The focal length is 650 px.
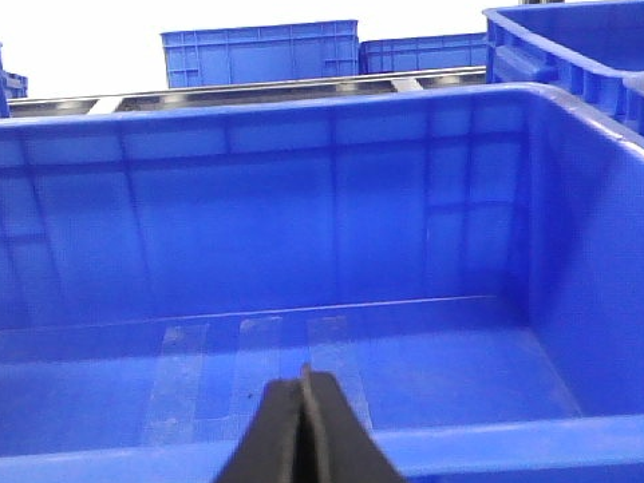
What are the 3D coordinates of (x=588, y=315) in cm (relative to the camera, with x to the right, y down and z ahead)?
(14.7, 4.1, 36.9)

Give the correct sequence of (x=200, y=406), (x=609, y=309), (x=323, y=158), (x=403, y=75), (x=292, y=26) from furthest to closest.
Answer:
(x=292, y=26) > (x=403, y=75) > (x=323, y=158) > (x=200, y=406) > (x=609, y=309)

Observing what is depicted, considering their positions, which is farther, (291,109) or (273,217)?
(273,217)

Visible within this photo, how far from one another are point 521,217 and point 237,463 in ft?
1.31

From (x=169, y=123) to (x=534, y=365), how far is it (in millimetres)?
277

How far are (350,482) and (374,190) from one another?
0.38 m

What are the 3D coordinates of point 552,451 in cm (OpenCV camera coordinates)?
(5.5, 5.0, 15.9)

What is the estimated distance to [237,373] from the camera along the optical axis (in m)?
0.43

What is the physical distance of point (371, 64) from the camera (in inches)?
64.99

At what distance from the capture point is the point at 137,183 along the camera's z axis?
1.430 ft

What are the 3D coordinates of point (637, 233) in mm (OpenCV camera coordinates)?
(149, -4, 318)

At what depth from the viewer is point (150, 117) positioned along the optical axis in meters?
0.42

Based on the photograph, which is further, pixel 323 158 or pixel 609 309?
pixel 323 158

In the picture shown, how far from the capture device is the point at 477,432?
0.538 ft

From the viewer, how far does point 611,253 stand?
34.3 centimetres

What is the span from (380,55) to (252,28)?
422 mm

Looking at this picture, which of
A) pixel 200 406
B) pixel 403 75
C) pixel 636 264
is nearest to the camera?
pixel 636 264

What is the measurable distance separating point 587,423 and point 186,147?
32.2cm

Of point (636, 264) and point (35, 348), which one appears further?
point (35, 348)

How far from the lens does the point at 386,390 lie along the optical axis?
0.41 meters

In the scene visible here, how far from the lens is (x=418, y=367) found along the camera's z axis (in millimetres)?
422

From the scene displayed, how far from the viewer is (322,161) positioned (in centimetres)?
43.8

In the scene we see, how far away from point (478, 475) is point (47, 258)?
1.225 ft
